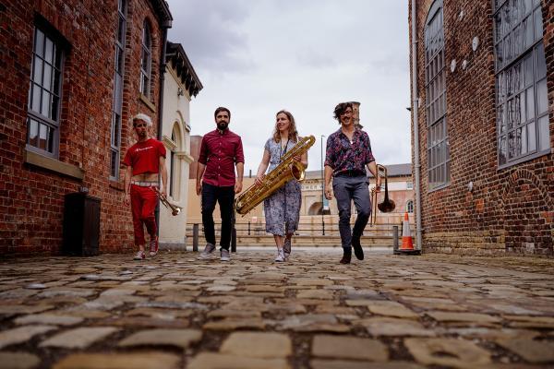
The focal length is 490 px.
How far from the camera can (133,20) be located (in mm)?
9852

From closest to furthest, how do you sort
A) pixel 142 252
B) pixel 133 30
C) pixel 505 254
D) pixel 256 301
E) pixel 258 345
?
pixel 258 345
pixel 256 301
pixel 142 252
pixel 505 254
pixel 133 30

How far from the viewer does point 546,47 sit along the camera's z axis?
7.07 m

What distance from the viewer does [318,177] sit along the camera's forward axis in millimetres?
51906

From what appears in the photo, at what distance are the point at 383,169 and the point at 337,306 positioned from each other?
8364 millimetres

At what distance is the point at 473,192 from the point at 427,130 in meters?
3.51

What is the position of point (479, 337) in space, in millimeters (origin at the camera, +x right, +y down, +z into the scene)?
(756, 570, 1812)

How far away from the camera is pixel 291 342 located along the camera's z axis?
65.4 inches

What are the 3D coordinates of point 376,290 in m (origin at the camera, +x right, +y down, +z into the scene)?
(0.65, 0.69, 3.17)

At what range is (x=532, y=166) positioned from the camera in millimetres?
7363

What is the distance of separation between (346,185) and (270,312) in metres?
3.72

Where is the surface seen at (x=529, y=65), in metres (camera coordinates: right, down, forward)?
(4.03, -1.91, 7.75)

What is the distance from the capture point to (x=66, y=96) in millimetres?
7047

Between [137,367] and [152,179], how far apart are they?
514cm

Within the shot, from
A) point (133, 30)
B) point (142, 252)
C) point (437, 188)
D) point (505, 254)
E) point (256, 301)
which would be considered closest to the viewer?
point (256, 301)

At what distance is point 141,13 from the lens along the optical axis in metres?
10.5

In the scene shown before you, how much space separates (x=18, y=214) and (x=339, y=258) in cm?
457

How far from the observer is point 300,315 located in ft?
7.13

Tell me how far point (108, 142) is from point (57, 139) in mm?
1561

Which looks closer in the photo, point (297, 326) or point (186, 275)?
point (297, 326)

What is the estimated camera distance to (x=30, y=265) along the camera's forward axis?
4812 mm

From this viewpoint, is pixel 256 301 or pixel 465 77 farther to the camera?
pixel 465 77

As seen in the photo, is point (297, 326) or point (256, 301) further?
point (256, 301)
